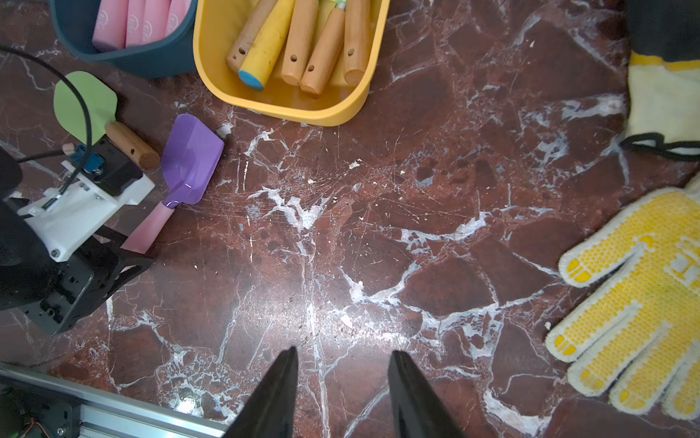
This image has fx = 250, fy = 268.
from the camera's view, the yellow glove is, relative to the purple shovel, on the right.
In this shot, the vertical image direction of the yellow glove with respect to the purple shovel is down.
